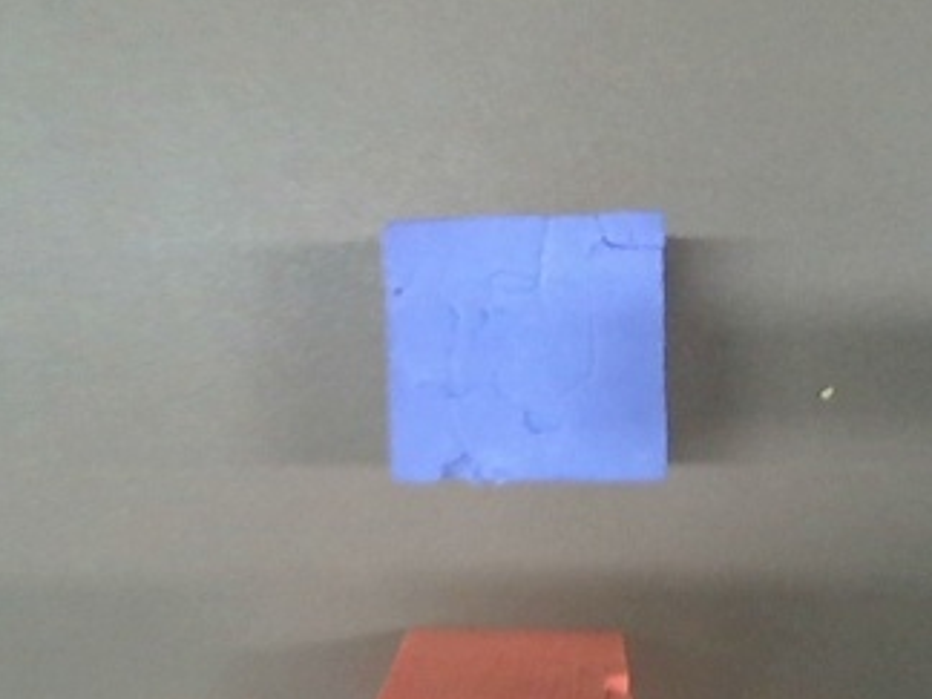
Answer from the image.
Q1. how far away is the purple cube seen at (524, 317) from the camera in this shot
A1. 9.6 in

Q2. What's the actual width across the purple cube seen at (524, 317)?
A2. 2.4 in

